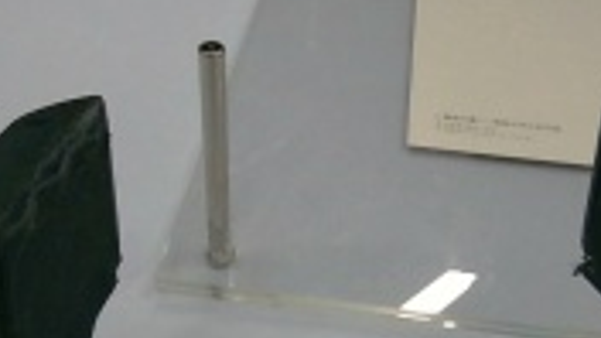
the spot at <278, 271> z-depth (centimeters): 20
depth reading for the spot at <162, 162> (centimeters): 24
farther object (the spot at <353, 32> | the spot at <196, 312>): spot at <353, 32>
